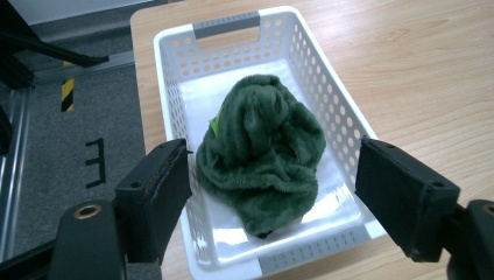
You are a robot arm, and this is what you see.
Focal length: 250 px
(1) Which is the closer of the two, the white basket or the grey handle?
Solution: The grey handle.
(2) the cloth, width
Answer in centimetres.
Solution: 11.7 cm.
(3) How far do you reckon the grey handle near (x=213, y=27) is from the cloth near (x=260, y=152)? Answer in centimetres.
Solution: 17.1 cm.
